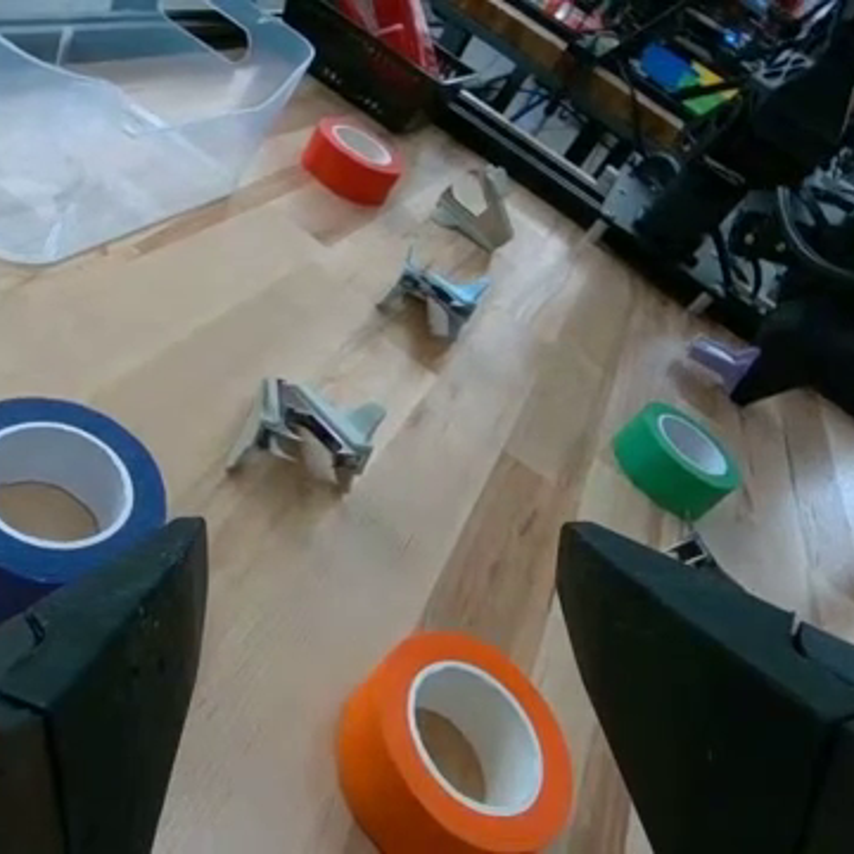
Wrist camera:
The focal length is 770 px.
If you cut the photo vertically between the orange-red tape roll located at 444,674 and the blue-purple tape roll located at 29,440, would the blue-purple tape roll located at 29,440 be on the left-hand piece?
Yes
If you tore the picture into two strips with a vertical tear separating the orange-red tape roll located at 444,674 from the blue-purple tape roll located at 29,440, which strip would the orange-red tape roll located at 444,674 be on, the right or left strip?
Right
